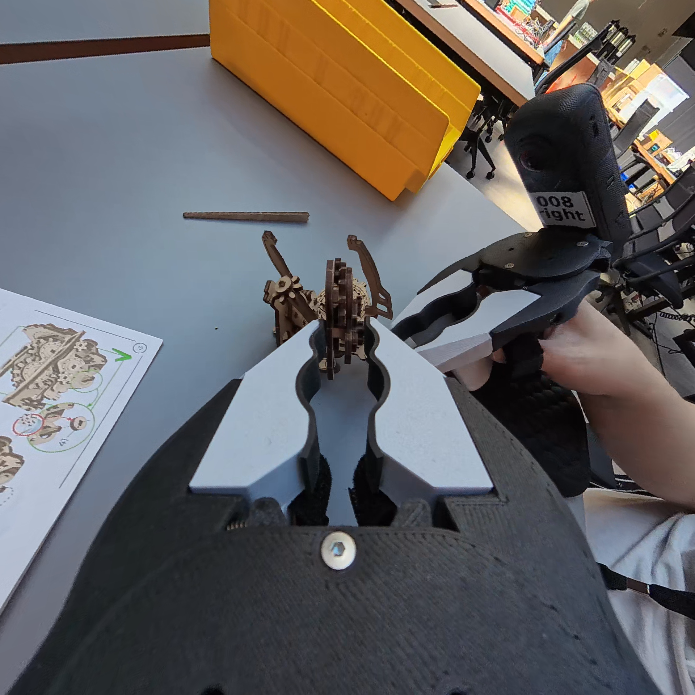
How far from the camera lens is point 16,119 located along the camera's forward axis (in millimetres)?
196

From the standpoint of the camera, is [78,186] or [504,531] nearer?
[504,531]

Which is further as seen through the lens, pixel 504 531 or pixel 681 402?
pixel 681 402

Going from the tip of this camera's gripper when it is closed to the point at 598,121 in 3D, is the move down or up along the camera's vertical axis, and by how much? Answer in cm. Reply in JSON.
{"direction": "up", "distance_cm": 10.1}

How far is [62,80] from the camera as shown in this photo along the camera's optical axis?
22.8 cm

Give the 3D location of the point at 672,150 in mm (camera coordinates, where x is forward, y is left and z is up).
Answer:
(3486, -3879, 2356)

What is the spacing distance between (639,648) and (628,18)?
8.066 metres

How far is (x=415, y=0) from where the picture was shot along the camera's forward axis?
1.087m

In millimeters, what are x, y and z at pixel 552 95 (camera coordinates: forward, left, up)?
(150, -106, 130)

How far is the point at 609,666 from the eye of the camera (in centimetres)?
4.1

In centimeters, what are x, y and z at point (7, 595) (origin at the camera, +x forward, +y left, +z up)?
(10.6, 12.4, -9.1)

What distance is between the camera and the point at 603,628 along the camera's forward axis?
45 millimetres

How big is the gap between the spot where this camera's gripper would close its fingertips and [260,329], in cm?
7.9

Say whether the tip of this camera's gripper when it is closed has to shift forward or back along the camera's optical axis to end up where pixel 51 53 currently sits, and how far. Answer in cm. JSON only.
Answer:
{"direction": "forward", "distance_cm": 8.3}

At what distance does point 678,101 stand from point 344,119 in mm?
6202

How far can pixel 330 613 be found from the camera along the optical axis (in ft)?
0.142

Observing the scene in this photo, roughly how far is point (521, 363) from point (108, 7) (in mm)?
515

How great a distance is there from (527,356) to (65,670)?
8.86 inches

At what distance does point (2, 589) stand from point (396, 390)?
0.161 metres

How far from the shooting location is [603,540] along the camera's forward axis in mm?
264

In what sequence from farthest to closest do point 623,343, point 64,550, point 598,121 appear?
point 623,343
point 598,121
point 64,550

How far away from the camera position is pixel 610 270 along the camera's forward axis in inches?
115.90

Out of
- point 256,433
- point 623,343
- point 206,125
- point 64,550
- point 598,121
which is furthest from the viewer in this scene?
point 206,125

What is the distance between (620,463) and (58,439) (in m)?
0.429

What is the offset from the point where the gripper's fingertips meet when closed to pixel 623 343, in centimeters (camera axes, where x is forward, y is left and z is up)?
(6.7, -20.8, -1.1)

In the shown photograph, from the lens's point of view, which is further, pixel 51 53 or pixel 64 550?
pixel 51 53

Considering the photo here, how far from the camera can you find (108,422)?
0.144 metres
